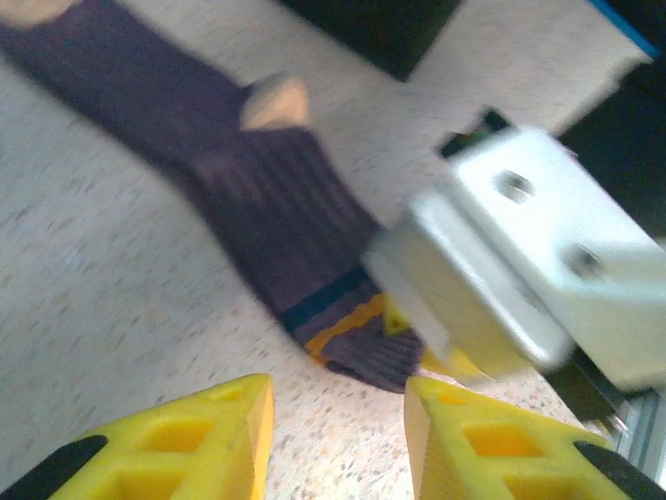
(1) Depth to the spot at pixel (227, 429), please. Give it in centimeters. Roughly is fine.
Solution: 7 centimeters, roughly.
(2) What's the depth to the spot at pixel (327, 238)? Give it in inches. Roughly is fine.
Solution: 9 inches, roughly.
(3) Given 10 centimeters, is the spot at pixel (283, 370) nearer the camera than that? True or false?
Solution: False
